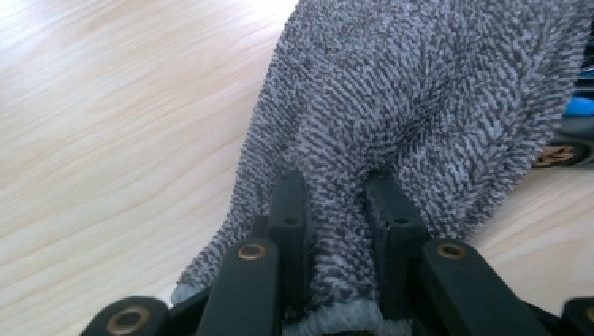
Which is further into the scene, the surface at (203, 99) or the surface at (515, 56)?
(A) the surface at (515, 56)
(B) the surface at (203, 99)
Answer:
B
i need the depth for the surface at (95, 103)
(A) 0.18m
(B) 0.10m
Answer:
A
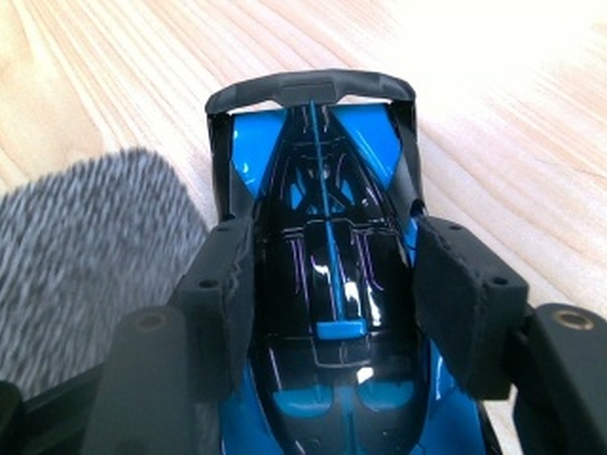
Which is further into the scene, the surface at (82, 279) or the surface at (198, 289)?
(A) the surface at (198, 289)
(B) the surface at (82, 279)
Answer:
B
i need the depth for the surface at (541, 431)
(A) 0.12m
(B) 0.06m
(C) 0.22m
Answer:
B
